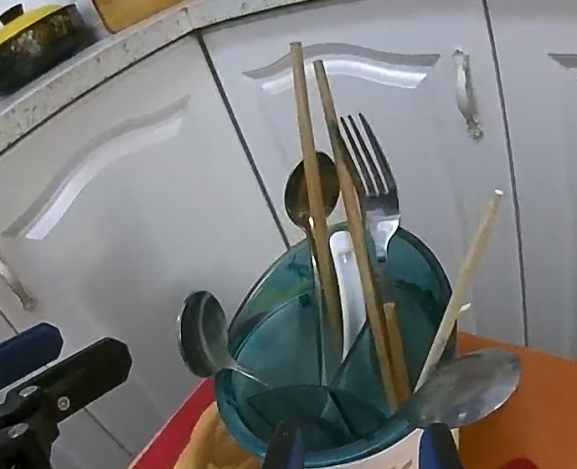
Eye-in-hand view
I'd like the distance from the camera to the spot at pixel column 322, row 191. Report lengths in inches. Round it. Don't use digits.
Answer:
Ten inches
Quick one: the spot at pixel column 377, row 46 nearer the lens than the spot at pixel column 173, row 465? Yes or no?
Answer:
No
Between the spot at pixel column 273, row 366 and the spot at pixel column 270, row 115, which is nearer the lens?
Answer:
The spot at pixel column 273, row 366
